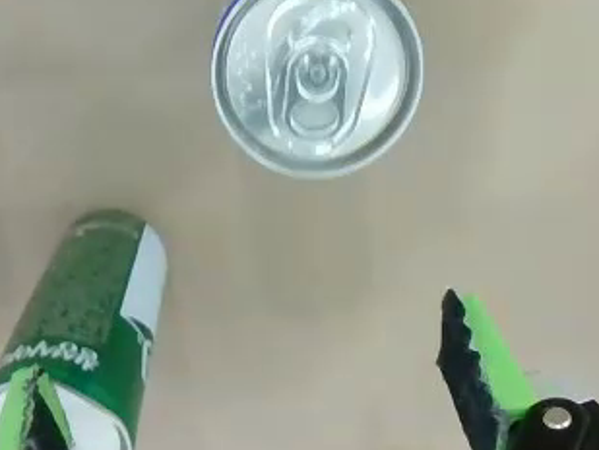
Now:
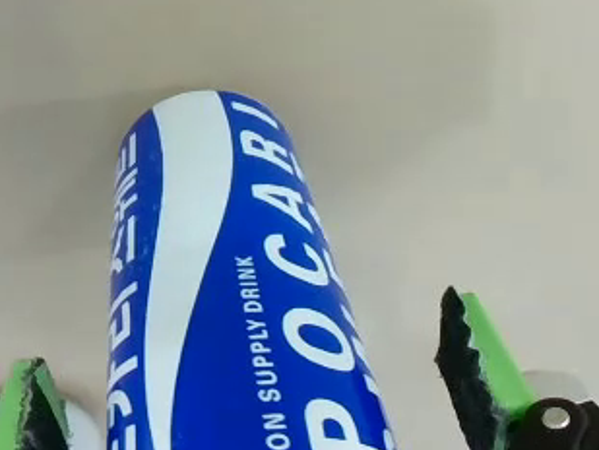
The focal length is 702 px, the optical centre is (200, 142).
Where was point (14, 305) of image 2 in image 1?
[116, 121]
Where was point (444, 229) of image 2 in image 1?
[449, 101]
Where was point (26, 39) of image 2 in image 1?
out of view
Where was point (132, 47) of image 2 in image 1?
out of view
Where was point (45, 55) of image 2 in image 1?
out of view
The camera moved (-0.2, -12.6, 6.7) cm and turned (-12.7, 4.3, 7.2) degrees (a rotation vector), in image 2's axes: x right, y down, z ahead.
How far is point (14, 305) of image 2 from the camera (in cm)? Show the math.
In image 1: (116, 121)
Lens distortion: too large to triangulate
Depth ≈ 23.0 cm
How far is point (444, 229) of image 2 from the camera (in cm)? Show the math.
In image 1: (449, 101)
Lens distortion: too large to triangulate
Depth ≈ 22.7 cm
